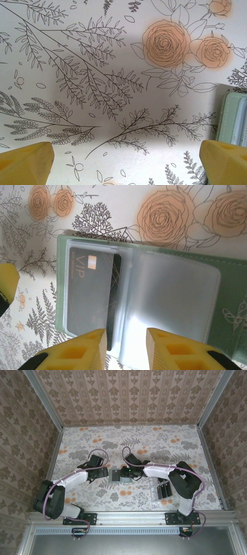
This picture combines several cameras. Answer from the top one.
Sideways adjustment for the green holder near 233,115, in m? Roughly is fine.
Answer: Right by 0.09m.
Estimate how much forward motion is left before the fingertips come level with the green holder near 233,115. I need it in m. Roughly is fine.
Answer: About 0.04m.
